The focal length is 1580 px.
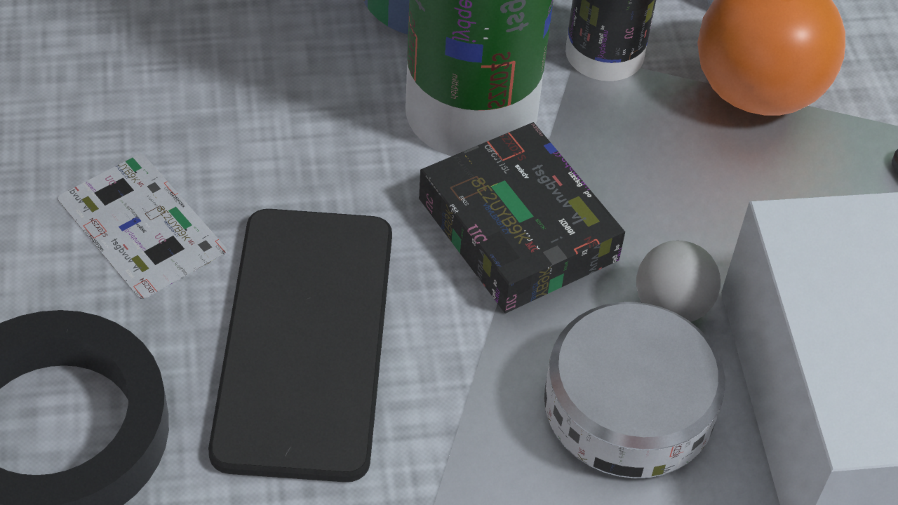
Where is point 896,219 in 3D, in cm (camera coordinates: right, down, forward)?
(21.8, -1.6, 76.7)

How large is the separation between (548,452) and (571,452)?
0.012 metres

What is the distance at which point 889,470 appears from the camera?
68.4cm

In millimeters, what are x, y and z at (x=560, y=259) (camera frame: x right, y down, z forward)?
(57, 4, 806)

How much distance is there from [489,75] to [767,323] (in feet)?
0.647

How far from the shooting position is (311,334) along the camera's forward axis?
79.2 cm

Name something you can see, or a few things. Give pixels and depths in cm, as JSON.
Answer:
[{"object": "ball", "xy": [679, 279], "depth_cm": 78.6}, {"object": "card", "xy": [142, 226], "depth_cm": 84.0}]

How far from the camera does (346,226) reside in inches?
32.93

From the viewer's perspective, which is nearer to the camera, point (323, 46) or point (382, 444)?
point (382, 444)

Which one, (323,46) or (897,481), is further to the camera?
(323,46)

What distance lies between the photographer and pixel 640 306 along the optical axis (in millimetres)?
779

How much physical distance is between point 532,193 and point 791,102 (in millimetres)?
160

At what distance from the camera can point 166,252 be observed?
829 millimetres

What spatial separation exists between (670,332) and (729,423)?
0.056 meters

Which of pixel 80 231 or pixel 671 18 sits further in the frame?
pixel 671 18

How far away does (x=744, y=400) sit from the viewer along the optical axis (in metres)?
0.790

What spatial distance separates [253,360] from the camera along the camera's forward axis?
2.564 feet

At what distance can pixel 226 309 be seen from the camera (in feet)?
2.657
